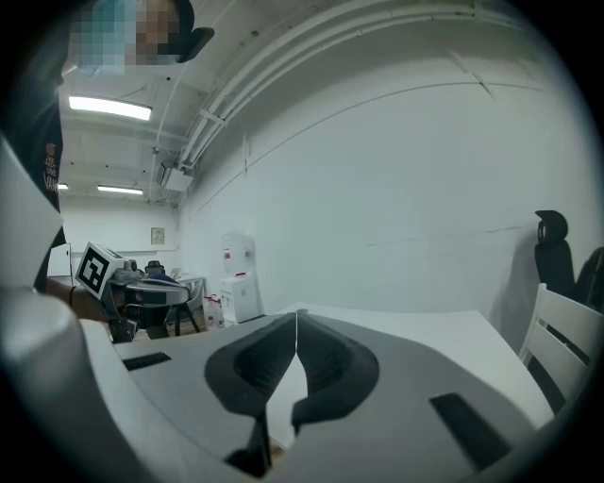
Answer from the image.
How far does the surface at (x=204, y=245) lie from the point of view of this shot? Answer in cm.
225.9
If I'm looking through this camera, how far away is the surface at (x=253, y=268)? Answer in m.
1.436
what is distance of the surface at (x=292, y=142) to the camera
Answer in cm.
118.1
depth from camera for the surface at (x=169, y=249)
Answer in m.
3.403
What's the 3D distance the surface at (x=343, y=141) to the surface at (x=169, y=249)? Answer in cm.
502.4
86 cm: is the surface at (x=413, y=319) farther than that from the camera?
no
